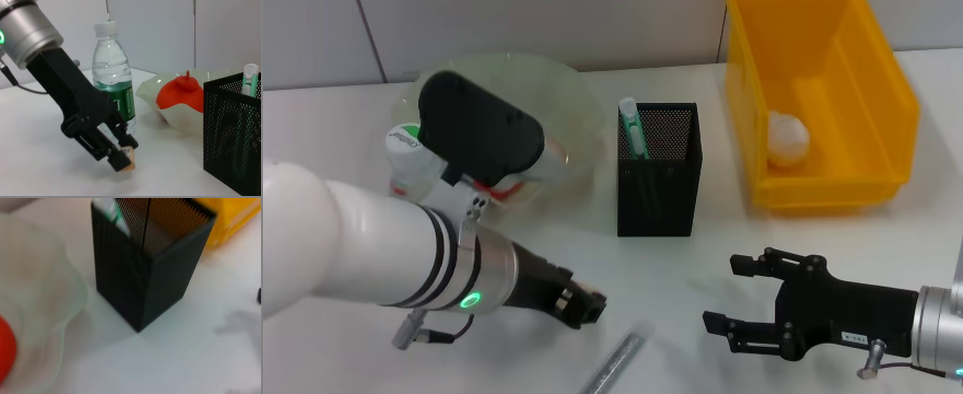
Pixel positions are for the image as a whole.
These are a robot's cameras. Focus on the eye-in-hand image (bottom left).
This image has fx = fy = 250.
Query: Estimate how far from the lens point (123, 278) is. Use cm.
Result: About 21.4 cm
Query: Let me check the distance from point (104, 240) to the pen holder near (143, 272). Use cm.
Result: About 4.7 cm
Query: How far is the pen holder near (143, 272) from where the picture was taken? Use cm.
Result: About 18.4 cm
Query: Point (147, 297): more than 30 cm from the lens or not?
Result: No
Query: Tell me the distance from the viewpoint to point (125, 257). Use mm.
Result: About 193 mm
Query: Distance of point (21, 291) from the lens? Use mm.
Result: About 273 mm
